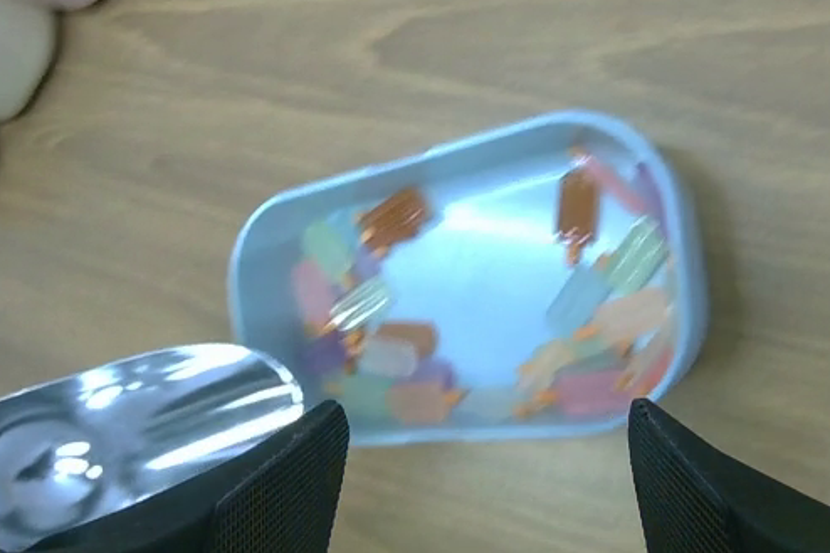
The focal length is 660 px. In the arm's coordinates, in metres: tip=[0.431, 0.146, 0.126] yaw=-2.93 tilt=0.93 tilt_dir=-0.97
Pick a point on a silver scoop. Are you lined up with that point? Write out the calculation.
Silver scoop: pixel (74, 449)
Going straight down, the gripper lands at: (621, 371)
Error right in the picture: about -0.156 m
Error up in the picture: about -0.022 m
Picture right, in the arm's axes = (cos(yaw), sin(yaw)) = (cos(-2.93), sin(-2.93)) = (-0.978, -0.210)
Picture up, in the arm's axes = (-sin(yaw), cos(yaw)) = (0.210, -0.978)
Move = error right * picture right + error up * picture up = -0.156 * (-0.978, -0.210) + (-0.022) * (0.210, -0.978) = (0.148, 0.054) m
Goal = tip + move = (0.431, 0.146) + (0.148, 0.054) = (0.579, 0.200) m
Length of the move = sqrt(0.148^2 + 0.054^2) = 0.158 m
Lined up (within 0.02 m)? 0.158 >= 0.02, so no
